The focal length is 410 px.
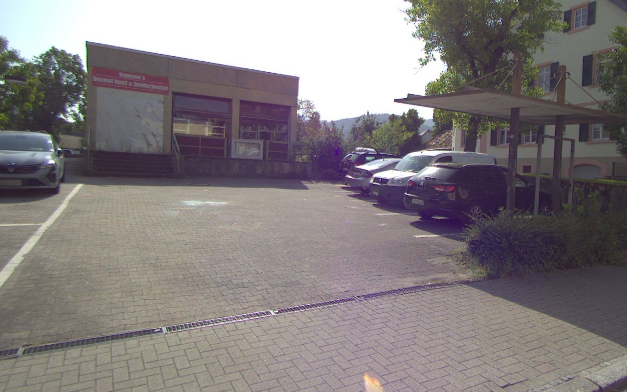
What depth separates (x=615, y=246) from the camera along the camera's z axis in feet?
23.0

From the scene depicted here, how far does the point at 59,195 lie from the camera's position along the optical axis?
31.6 feet

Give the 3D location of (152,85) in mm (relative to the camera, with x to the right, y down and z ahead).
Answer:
(-7336, -4892, 19103)

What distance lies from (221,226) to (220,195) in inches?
150

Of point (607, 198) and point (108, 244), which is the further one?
point (607, 198)

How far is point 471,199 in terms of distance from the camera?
905 cm

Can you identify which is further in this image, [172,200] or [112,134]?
[112,134]

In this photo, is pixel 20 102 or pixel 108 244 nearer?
pixel 108 244

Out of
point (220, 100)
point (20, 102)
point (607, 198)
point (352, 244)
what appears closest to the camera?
point (352, 244)

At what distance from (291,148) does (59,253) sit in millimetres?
17396

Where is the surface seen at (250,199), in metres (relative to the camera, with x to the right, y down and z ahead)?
(-1.67, 0.07, 10.93)

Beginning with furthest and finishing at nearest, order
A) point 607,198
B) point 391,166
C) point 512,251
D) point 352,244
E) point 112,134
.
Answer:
point 112,134, point 391,166, point 607,198, point 352,244, point 512,251

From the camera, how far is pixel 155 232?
672 centimetres

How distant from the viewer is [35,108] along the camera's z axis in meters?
62.6

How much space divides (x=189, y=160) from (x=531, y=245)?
49.7 ft

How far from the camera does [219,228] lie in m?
7.20

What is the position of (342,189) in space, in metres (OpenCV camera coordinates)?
(1.06, -0.22, 14.61)

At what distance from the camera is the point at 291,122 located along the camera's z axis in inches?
877

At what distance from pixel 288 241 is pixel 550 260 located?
13.4 feet

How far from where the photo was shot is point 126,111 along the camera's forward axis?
18.7 m

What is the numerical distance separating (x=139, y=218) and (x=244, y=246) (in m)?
2.71

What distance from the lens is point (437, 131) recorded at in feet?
185

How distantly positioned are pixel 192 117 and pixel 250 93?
4.76 meters
